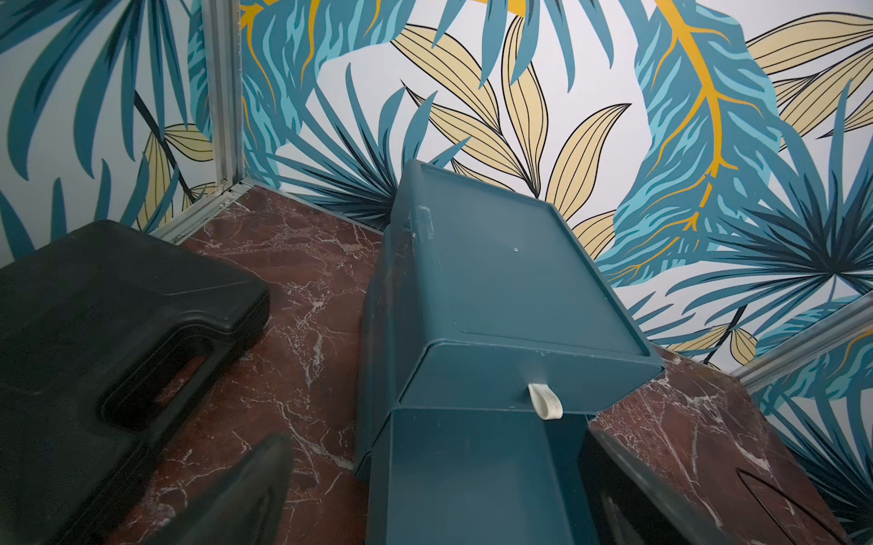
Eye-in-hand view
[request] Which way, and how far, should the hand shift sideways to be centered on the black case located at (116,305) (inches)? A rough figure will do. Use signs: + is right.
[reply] -11
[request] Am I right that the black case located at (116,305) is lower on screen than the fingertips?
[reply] no
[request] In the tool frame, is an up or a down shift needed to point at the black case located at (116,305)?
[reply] down
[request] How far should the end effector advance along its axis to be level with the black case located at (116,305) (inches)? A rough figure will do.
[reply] 6
